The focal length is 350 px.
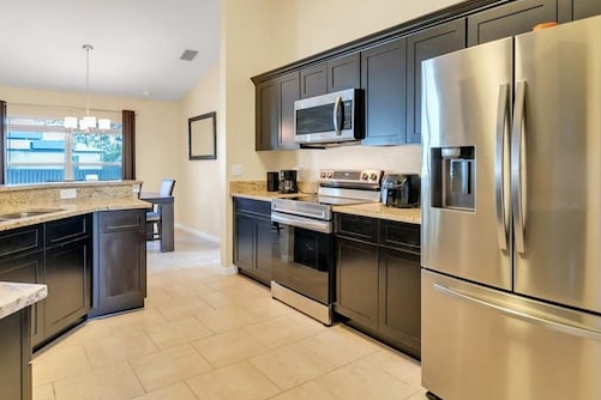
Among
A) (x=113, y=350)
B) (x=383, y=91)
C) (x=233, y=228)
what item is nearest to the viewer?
(x=113, y=350)

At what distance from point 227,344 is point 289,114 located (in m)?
2.44

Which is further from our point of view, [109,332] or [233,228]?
[233,228]

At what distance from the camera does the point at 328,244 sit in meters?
2.92

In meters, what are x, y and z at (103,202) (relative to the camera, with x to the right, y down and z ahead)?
(-1.81, 0.03, 3.07)

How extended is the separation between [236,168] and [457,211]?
288cm

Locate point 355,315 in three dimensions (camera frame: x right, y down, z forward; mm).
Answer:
(403, 867, 2767)

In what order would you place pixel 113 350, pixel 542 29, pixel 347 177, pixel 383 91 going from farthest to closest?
pixel 347 177 > pixel 383 91 > pixel 113 350 > pixel 542 29

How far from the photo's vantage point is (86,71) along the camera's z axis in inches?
216

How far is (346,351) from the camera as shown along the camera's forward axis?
2.57 metres

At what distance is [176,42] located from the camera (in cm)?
506

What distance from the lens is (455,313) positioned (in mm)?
1939

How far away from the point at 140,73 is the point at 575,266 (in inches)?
248

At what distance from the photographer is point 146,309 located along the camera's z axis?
3124 millimetres

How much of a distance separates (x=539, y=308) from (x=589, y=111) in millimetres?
829

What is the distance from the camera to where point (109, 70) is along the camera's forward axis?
18.1 feet

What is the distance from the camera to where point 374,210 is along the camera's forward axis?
268 centimetres

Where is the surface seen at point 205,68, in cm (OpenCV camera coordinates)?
(-173, -239, 612)

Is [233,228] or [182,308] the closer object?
[182,308]

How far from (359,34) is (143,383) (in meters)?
3.53

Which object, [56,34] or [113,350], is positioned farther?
[56,34]

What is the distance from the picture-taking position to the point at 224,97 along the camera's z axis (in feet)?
13.6

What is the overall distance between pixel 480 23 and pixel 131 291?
11.1 feet
